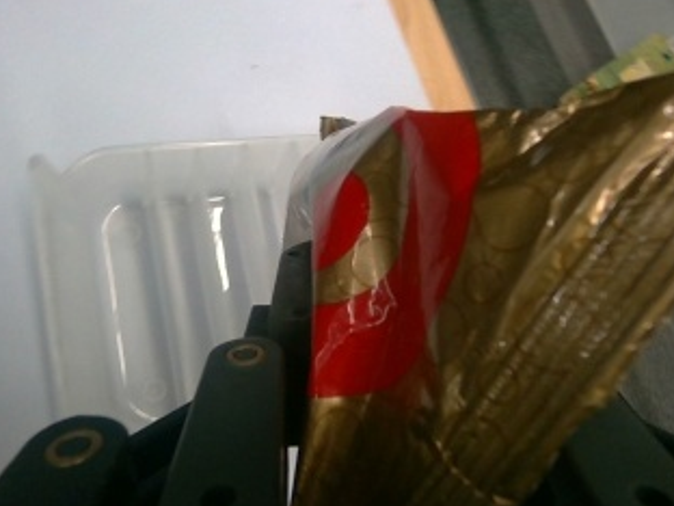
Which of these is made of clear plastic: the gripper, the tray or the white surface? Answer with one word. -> Tray
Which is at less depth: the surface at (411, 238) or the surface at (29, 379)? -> The surface at (411, 238).
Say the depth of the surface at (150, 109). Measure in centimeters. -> 28.9 cm.
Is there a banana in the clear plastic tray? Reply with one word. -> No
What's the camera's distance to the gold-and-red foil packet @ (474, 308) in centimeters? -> 6.0 cm.
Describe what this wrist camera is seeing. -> A shiny gold and red foil packet fills much of the right side of the view, close to the camera and by the dark gripper fingers. Behind it, an empty clear plastic tray sits on a white surface with a light wood-coloured edge. A grey striped area and part of a greenish, patterned item show at the upper right.
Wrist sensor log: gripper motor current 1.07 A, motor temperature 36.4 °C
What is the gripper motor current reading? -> 1.07 A
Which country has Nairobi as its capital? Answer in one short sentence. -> Nairobi is the capital of Kenya.
